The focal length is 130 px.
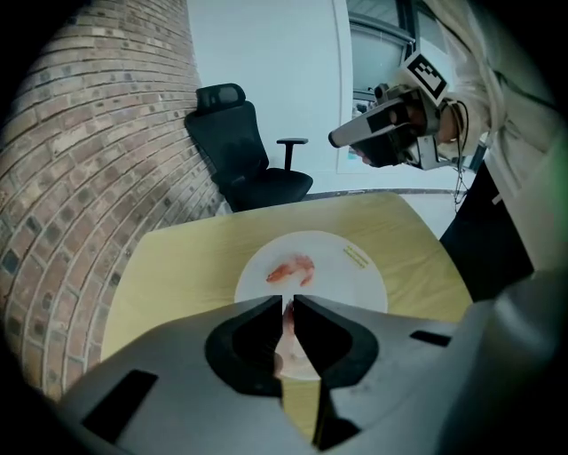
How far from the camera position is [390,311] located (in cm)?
10.3

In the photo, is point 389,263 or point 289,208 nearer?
point 389,263

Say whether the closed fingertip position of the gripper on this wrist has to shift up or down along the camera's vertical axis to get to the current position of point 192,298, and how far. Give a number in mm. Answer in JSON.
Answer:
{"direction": "down", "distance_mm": 38}

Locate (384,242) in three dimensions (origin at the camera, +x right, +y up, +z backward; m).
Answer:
(0.138, -0.020, -0.159)

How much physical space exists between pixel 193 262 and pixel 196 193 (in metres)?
0.718

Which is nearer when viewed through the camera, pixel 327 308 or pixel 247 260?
pixel 327 308

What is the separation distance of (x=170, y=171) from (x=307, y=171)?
109.3 cm

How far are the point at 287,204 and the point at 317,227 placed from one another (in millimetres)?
73

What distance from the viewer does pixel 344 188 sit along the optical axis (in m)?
1.362

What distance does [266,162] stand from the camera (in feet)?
3.333

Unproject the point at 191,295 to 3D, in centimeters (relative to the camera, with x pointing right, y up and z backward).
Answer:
(-12.3, -8.9, -14.3)

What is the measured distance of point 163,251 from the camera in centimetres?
20.0

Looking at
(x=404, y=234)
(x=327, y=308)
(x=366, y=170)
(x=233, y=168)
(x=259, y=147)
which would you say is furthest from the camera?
(x=366, y=170)

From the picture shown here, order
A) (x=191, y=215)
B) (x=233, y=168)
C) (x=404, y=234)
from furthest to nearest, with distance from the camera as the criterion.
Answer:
1. (x=233, y=168)
2. (x=191, y=215)
3. (x=404, y=234)

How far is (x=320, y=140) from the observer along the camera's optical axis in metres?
1.031

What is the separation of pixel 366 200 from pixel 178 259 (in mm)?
344

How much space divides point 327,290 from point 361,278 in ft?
0.131

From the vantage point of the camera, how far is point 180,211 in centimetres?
57.8

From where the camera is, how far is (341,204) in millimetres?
219

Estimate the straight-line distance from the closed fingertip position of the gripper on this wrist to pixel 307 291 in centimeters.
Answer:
3.0

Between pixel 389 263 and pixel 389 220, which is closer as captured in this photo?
pixel 389 263

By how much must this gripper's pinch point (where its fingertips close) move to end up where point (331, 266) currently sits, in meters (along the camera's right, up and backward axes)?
(0.046, 0.009, -0.035)

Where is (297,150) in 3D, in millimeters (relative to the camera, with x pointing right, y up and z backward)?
(114, 686, -1085)

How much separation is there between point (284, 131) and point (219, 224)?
1.088m

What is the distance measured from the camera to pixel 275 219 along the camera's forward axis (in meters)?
0.217

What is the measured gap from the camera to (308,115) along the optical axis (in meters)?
0.878

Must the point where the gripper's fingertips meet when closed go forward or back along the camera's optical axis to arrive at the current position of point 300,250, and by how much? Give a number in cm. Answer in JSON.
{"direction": "forward", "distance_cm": 5.2}
